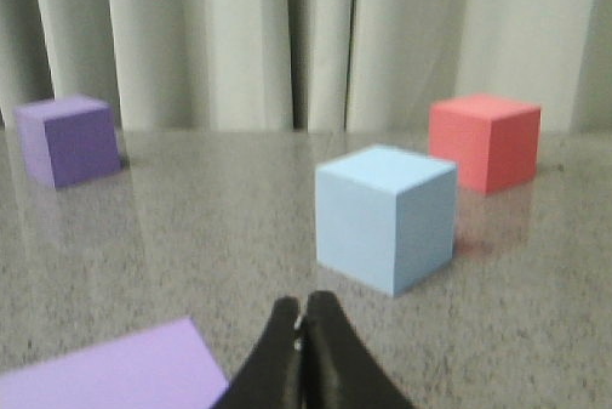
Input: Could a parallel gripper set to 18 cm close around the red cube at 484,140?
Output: yes
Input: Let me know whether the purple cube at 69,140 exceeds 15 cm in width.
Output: no
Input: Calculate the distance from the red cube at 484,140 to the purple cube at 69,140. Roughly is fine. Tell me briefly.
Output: ~33 cm
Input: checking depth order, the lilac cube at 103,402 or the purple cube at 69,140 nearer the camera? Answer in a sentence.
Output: The closer one is the lilac cube.
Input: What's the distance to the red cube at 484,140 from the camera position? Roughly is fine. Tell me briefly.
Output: Close to 45 cm.
